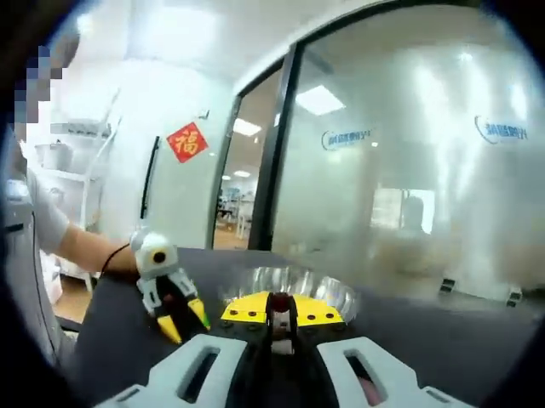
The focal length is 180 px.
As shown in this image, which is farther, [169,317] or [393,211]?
[393,211]

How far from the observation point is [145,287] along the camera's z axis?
21.0 centimetres

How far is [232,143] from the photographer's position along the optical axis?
1831 millimetres

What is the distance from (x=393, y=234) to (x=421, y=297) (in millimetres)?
243

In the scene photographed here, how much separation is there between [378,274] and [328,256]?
0.228m

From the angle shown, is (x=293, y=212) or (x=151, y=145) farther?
(x=151, y=145)

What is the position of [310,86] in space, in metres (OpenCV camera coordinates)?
(0.180, -0.713, 0.865)

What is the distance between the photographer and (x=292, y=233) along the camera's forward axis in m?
0.872

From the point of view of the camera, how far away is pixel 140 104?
1264mm

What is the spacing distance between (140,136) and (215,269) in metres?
1.764

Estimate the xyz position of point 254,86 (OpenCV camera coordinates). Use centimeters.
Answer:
(-27.4, -131.6, 160.4)

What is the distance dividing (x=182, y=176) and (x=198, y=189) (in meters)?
0.223

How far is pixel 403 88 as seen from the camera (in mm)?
456

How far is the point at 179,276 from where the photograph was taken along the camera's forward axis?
0.874 feet

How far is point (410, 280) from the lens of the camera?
42.6cm

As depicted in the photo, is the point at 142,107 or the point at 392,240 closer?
the point at 392,240

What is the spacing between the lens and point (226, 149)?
179.5cm

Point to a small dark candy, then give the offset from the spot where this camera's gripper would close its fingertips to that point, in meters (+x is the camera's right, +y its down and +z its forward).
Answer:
(278, 305), offset (-0.012, 0.006, -0.026)
